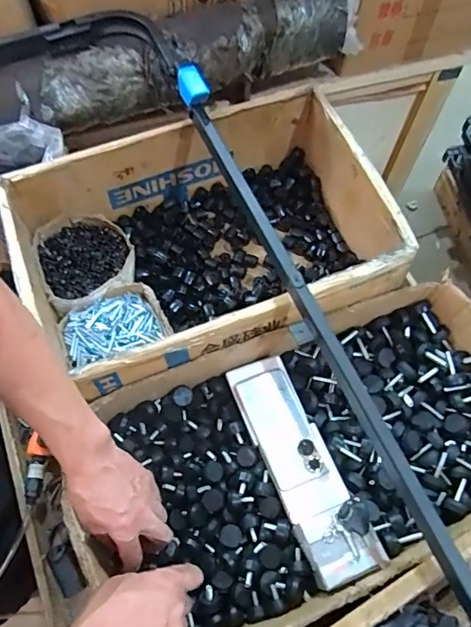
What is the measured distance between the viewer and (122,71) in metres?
0.808

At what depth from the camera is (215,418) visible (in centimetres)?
65.5

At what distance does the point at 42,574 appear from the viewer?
610mm

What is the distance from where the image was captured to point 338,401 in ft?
2.224

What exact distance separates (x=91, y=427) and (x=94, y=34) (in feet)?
2.097

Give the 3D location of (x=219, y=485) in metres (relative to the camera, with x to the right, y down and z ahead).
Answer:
(-0.023, 0.241, 0.611)

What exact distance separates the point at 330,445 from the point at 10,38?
793 mm

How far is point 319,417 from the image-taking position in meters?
0.663

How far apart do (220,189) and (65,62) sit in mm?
313

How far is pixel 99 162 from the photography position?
0.745m

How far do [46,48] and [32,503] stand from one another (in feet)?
2.324

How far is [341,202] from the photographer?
806 millimetres

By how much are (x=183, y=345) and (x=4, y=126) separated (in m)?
0.484

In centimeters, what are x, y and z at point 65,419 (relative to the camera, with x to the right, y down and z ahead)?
(-18.1, 11.7, 48.2)

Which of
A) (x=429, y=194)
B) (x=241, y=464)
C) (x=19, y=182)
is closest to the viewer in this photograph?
(x=241, y=464)

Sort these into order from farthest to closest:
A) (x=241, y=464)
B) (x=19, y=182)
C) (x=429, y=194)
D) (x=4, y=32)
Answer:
(x=429, y=194) → (x=4, y=32) → (x=19, y=182) → (x=241, y=464)

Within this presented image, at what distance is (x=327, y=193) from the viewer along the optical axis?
32.79 inches

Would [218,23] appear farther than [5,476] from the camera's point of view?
Yes

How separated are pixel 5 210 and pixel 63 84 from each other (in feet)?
0.841

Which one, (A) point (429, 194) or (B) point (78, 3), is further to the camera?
(A) point (429, 194)

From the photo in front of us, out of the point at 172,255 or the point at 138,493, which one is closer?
the point at 138,493

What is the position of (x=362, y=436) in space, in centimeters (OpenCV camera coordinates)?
(17.5, 17.8, 63.3)

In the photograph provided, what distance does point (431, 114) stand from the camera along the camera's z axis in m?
1.235
